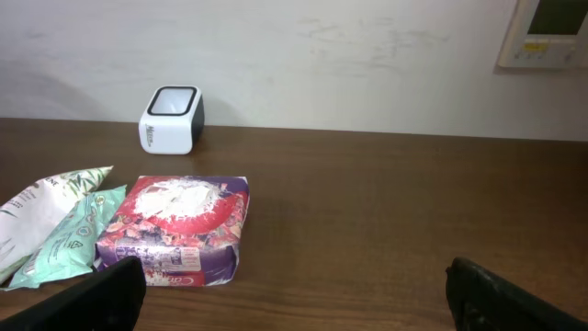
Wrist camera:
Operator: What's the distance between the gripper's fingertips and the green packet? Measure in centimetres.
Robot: 28.1
